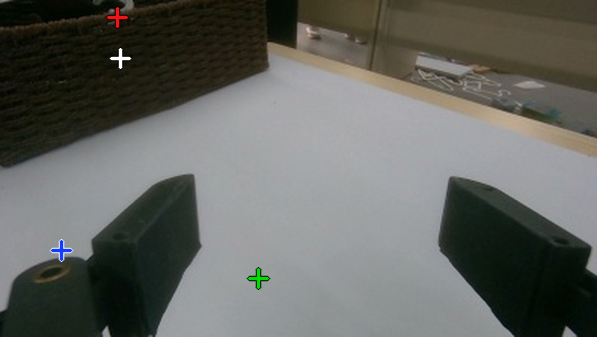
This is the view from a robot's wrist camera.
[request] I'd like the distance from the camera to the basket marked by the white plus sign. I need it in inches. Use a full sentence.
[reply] From where the picture was taken, the basket marked by the white plus sign is about 14.1 inches away.
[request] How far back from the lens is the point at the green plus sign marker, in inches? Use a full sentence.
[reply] Seen from the camera, the point at the green plus sign marker lies at a depth of 9.0 inches.
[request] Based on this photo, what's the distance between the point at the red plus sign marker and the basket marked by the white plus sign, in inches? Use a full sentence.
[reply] The distance of the point at the red plus sign marker from the basket marked by the white plus sign is about 1.6 inches.
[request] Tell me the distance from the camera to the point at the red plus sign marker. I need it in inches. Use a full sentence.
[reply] The depth of the point at the red plus sign marker is 13.4 inches.
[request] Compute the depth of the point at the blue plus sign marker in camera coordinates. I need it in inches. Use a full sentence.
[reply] Relative to the camera, the point at the blue plus sign marker sits at a depth of 9.5 inches.
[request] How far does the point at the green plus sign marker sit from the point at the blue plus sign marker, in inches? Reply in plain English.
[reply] Straight-line distance, the point at the blue plus sign marker to the point at the green plus sign marker: 6.1 inches.
